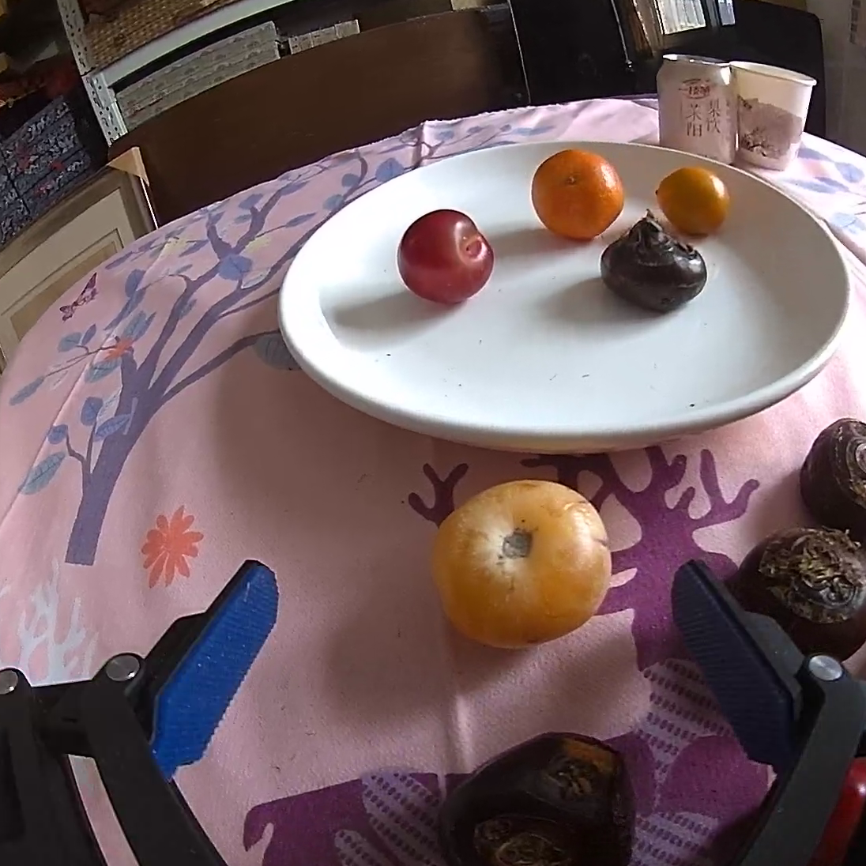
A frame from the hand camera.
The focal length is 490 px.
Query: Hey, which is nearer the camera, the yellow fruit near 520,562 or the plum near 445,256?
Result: The yellow fruit is closer.
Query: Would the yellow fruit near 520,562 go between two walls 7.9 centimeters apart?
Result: yes
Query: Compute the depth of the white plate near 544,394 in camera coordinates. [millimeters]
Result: Depth: 165 millimeters.
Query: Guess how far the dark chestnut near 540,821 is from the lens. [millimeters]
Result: That's 73 millimeters.
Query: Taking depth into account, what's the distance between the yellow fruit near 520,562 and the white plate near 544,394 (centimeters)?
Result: I'd say 7.7 centimeters.
